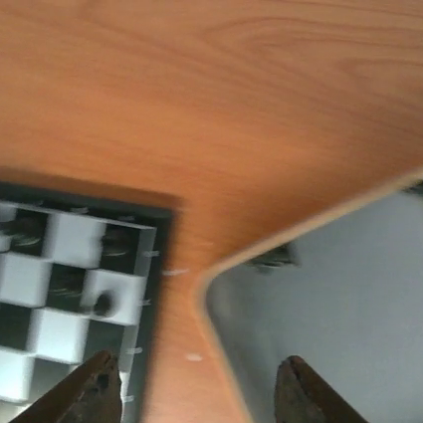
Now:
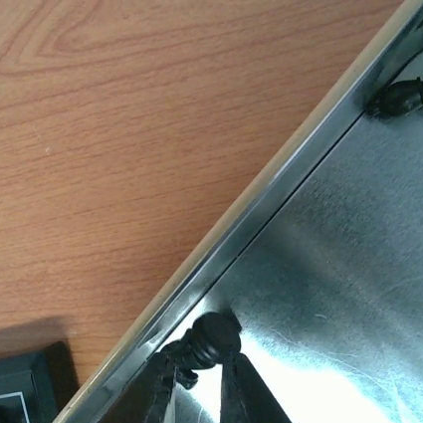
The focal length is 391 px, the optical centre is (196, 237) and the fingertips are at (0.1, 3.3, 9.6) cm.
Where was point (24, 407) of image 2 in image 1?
[151, 237]
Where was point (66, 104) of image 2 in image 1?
[244, 82]
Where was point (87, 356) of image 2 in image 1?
[190, 227]
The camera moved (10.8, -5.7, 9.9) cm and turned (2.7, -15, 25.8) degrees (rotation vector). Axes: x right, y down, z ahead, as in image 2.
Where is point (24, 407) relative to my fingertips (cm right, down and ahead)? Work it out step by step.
In image 1: (151, 237)
Lens distortion: small
Without the rotation = (151, 237) rotated by (-2.7, 15, -25.8) degrees = (259, 252)
Parallax in x = 259 - 24 = 235 px
Pixels from centre = 259 - 196 = 63 px
Depth = (focal length × move right - pixels from centre × move ahead) / parallax = (391 × 10.8 - 63 × 9.9) / 235 = (4222.8 - 623.7) / 235 = 3599.1 / 235 = 15.3 cm
Right of the camera ≈ -6.8 cm
Down from the camera ≈ 6.8 cm
From the fingertips = (right, down, depth) - fingertips = (-6.8, 6.8, 15.3) - (0.1, 3.3, 9.6) = (-6.9, 3.5, 5.7) cm
Between the fingers? no
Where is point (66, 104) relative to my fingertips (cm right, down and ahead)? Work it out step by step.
In image 1: (244, 82)
Lens distortion: small
Without the rotation = (244, 82) rotated by (-2.7, 15, -25.8) degrees = (276, 68)
Parallax in x = 276 - 66 = 210 px
Pixels from centre = 276 - 196 = 80 px
Depth = (focal length × move right - pixels from centre × move ahead) / parallax = (391 × 10.8 - 80 × 9.9) / 210 = (4222.8 - 792) / 210 = 3430.8 / 210 = 16.3 cm
Right of the camera = (x - centre x) × depth / focal length = (66 - 196) × 16.3 / 391 = -5.4 cm
Down from the camera = (y - centre y) × depth / focal length = (104 - 237) × 16.3 / 391 = -5.5 cm
From the fingertips = (right, down, depth) - fingertips = (-5.4, -5.5, 16.3) - (0.1, 3.3, 9.6) = (-5.5, -8.8, 6.7) cm
Between the fingers? no
